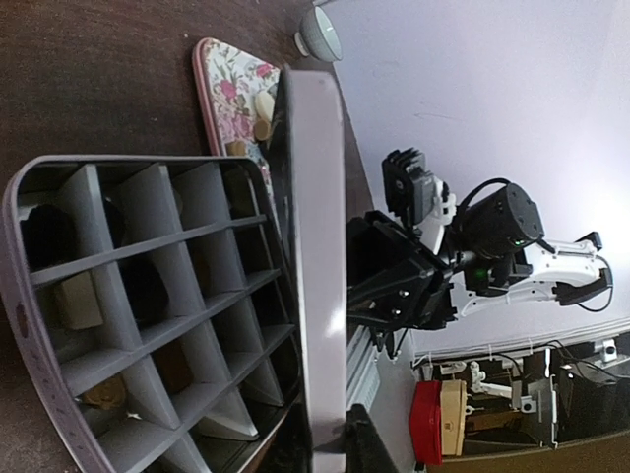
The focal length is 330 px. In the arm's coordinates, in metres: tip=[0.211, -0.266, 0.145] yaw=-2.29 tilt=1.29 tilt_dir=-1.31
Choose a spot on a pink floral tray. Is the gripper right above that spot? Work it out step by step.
Pink floral tray: pixel (230, 76)
Going straight down, the gripper lands at: (142, 399)
Offset right in the picture ≈ 0.021 m
Offset up in the picture ≈ 0.305 m
Picture right, in the arm's axes = (cos(yaw), sin(yaw)) = (cos(-2.29), sin(-2.29)) = (-0.659, -0.752)
Picture up, in the arm's axes = (-sin(yaw), cos(yaw)) = (0.752, -0.659)
Move = offset right · picture right + offset up · picture up = 0.021 · (-0.659, -0.752) + 0.305 · (0.752, -0.659) = (0.216, -0.217) m
Goal = tip + move = (0.211, -0.266) + (0.216, -0.217) = (0.427, -0.483) m
Length of the move = √(0.216² + (-0.217)²) = 0.306 m
Lined up (within 0.02 m)? 0.306 ≥ 0.02, so no
